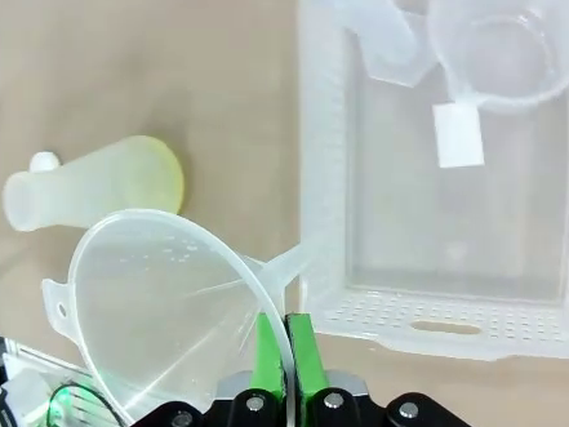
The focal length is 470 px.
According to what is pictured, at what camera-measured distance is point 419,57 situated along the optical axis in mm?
360

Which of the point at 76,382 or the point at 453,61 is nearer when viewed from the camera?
the point at 453,61

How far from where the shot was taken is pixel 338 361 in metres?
0.420

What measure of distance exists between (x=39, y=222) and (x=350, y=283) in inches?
10.57

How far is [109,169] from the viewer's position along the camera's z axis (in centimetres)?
39.2

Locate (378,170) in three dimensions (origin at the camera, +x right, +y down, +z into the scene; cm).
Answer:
(7.9, -3.6, 38.7)

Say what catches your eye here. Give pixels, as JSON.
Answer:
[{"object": "clear funnel", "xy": [156, 298]}]

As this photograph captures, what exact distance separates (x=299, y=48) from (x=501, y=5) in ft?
0.591

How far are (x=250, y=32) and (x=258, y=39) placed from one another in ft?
0.036

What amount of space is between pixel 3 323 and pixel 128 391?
632mm

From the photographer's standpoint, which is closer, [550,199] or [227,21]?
[550,199]

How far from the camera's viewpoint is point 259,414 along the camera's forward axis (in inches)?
3.82

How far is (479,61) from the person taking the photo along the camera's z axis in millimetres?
341

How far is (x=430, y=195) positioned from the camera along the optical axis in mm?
371

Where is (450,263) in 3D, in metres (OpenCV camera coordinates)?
(0.138, 0.041, 0.370)

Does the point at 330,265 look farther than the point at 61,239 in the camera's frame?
No

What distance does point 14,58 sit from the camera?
56.7 centimetres

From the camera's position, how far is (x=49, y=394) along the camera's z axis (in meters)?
0.817
